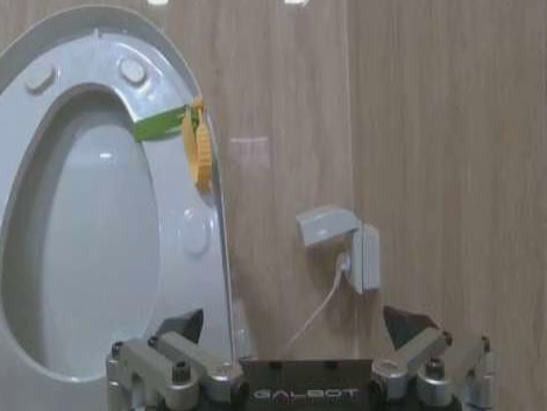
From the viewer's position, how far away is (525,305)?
1.116ft

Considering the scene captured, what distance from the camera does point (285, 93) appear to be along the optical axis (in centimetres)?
79.8

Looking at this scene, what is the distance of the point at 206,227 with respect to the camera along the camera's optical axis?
45.7cm

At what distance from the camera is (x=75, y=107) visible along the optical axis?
0.54m

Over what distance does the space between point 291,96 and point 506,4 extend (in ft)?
1.59

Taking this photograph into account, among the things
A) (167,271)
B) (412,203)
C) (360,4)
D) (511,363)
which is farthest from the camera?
(360,4)

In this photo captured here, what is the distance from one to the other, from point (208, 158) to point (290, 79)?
0.40 m

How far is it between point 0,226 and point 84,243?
98mm

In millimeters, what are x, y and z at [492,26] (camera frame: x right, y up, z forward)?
(220, 135, 369)

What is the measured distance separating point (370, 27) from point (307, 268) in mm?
372

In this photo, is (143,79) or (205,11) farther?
(205,11)

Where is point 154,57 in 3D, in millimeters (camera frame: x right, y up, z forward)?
(-174, 162, 552)

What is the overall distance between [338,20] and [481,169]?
1.635 feet

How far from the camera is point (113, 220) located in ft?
1.77

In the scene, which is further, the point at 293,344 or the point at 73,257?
the point at 293,344

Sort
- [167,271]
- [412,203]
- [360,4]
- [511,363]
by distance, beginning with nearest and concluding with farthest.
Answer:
[511,363]
[167,271]
[412,203]
[360,4]

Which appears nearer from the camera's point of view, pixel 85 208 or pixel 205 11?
pixel 85 208

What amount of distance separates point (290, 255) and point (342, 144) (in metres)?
0.21

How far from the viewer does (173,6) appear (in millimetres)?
792

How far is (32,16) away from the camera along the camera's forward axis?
29.94 inches

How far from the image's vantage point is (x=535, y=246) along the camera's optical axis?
0.33 m

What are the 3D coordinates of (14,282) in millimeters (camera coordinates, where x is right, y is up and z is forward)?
(-336, -75, 492)

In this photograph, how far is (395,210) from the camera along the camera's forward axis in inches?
24.52
